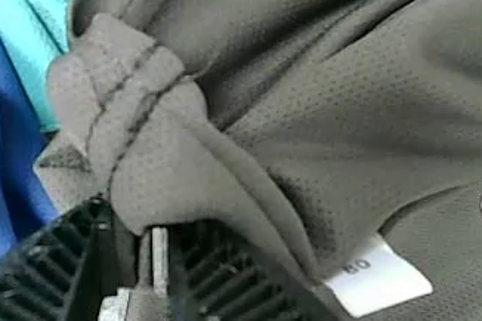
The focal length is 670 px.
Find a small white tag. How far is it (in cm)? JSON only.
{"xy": [377, 281], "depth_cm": 15.1}
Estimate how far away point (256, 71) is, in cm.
13.7
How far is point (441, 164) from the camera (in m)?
0.142
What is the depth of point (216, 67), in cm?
13.5
